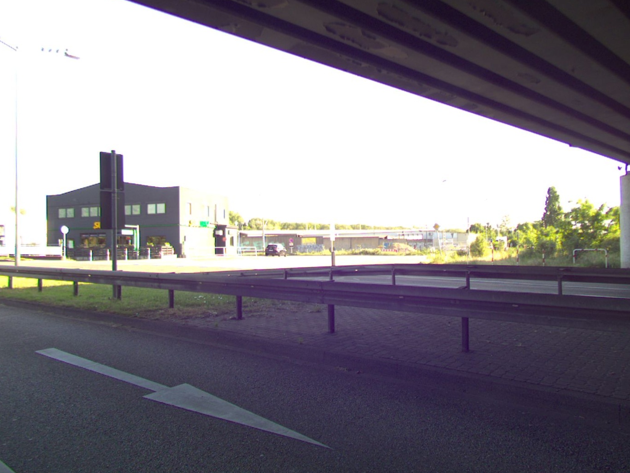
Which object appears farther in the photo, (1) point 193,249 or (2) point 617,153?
(1) point 193,249

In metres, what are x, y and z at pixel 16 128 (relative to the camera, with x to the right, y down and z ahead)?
(-12.49, -4.40, 19.43)

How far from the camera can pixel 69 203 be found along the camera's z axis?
52710 millimetres

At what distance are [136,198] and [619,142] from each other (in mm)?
45145

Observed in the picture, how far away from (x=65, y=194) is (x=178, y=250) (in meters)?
16.1

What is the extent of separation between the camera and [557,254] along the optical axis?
2813 cm

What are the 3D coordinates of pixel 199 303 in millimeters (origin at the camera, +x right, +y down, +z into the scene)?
(-2421, 1374, 9695)

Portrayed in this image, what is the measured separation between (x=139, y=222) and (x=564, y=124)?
44.4 m

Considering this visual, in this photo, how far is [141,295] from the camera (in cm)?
1210

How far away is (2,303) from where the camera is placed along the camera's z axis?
461 inches

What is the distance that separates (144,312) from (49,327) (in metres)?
1.64

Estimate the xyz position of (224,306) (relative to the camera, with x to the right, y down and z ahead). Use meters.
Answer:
(-1.85, 1.38, 9.40)

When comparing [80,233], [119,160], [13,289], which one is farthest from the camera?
[80,233]

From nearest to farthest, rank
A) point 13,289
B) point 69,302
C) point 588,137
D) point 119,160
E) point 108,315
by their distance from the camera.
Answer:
point 108,315 → point 69,302 → point 119,160 → point 13,289 → point 588,137

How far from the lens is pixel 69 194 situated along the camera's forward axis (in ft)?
172

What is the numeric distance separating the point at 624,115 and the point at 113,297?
585 inches

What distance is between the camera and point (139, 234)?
49354mm

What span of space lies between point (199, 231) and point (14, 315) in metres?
42.4

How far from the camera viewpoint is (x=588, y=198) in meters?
47.3

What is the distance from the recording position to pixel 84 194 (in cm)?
5205

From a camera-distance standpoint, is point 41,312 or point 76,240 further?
point 76,240

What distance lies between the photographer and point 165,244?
45970mm

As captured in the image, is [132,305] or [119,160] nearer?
[132,305]
